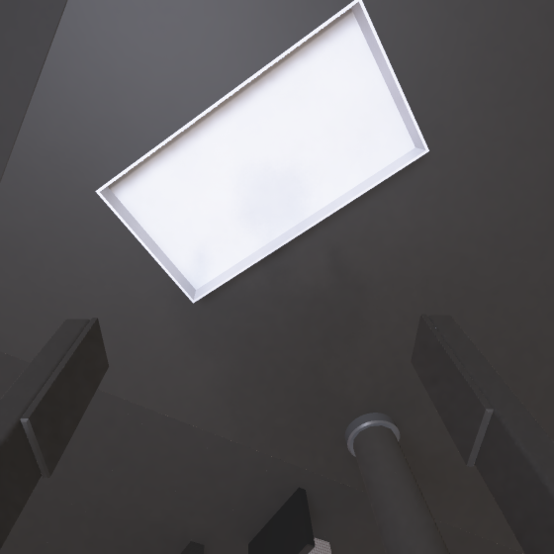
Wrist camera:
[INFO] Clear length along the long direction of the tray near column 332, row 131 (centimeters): 33.1 cm
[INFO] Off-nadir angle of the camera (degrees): 25 degrees
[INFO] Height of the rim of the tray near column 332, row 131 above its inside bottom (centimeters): 3.0 cm
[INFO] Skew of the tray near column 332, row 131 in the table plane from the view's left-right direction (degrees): 33 degrees
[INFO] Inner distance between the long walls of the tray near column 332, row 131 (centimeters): 16.7 cm
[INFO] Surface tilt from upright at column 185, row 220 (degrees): 90 degrees
